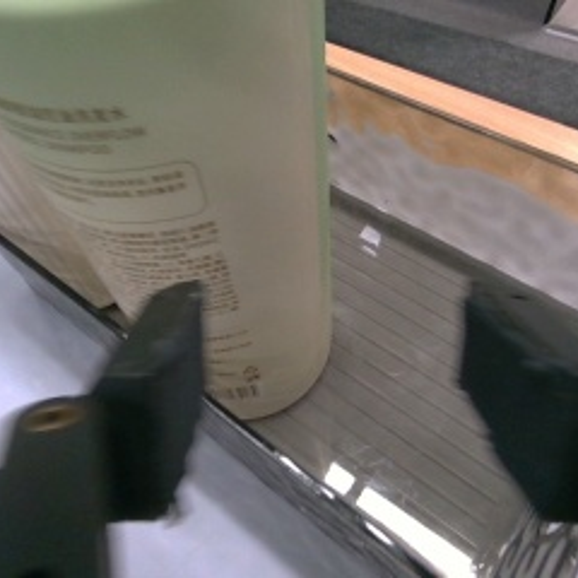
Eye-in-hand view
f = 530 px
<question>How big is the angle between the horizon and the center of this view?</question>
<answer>57°.</answer>
